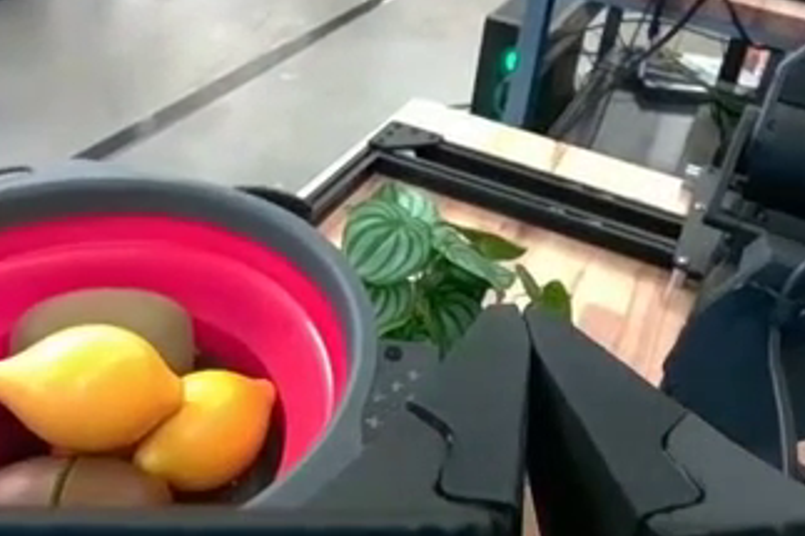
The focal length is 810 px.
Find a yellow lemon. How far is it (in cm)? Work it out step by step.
Pixel: (200, 449)
Edge pixels: (175, 487), (245, 378)
Apparent size = sqrt((245 - 175)^2 + (487 - 378)^2) = 130 px
Physical size: about 4.6 cm
Distance from the camera = focal length * physical size / apparent size = 810 * 4.6 / 130 = 28.7 cm
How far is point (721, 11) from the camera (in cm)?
165.2
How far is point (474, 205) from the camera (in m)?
0.78
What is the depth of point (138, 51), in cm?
301.6
